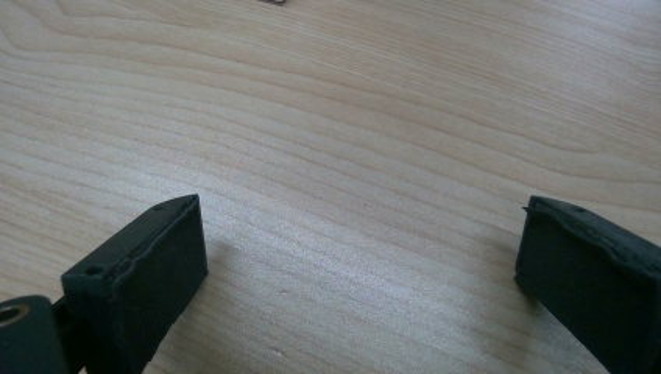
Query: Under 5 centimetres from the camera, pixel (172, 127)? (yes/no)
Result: No.
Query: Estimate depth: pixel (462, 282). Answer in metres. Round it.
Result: It's 0.10 metres away.
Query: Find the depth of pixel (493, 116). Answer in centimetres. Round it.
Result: Estimated at 12 centimetres.
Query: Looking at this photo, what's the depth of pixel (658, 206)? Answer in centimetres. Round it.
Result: About 10 centimetres.
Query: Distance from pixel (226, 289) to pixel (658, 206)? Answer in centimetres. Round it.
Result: My estimate is 13 centimetres.
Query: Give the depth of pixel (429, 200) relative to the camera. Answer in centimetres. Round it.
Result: Estimated at 11 centimetres.
